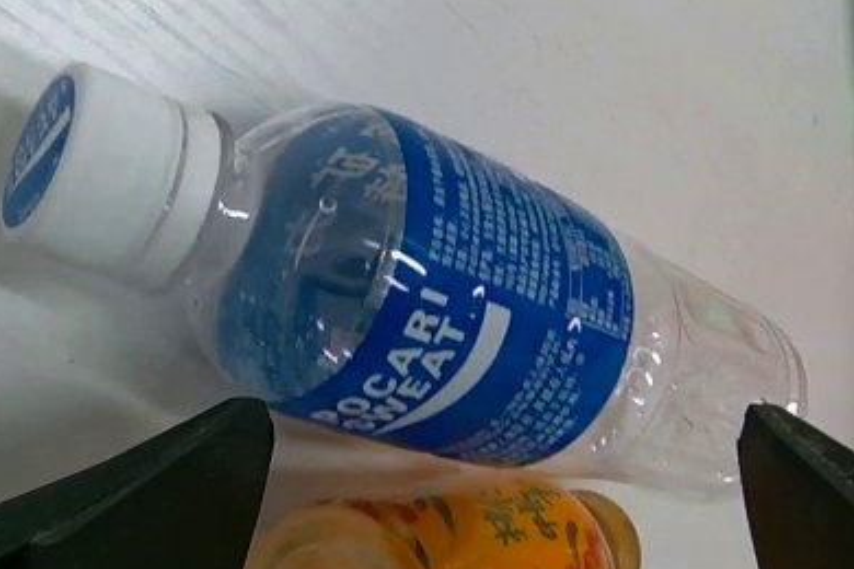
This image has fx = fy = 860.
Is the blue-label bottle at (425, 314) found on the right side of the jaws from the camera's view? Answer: no
